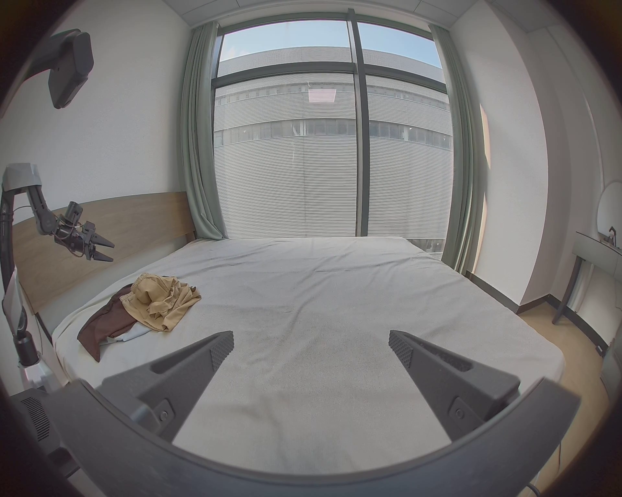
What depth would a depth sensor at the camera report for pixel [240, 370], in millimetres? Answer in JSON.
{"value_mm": 321}
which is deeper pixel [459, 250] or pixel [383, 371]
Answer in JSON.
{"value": "pixel [459, 250]"}
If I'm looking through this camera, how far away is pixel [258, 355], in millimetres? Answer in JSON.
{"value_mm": 367}
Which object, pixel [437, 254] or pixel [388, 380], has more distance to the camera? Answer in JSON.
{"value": "pixel [437, 254]"}
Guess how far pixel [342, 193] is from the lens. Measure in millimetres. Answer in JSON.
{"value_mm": 1497}
